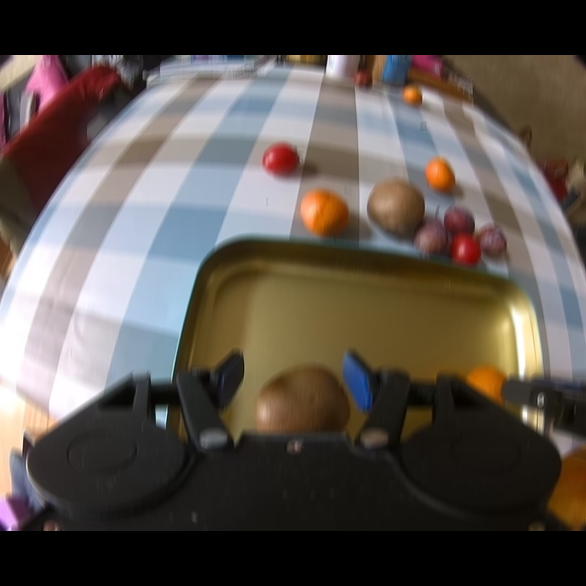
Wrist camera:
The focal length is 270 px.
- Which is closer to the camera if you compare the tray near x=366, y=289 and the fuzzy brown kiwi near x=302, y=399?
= fuzzy brown kiwi
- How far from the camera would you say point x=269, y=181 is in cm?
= 27.3
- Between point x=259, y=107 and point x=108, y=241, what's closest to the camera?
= point x=108, y=241
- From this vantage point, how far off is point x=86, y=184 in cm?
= 26.6
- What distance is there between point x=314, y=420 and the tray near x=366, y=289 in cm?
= 12.1
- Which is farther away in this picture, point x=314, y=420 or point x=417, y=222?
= point x=417, y=222
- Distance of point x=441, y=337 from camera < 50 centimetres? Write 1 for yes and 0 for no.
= 1
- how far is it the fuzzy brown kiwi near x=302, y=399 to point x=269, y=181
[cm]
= 22.2
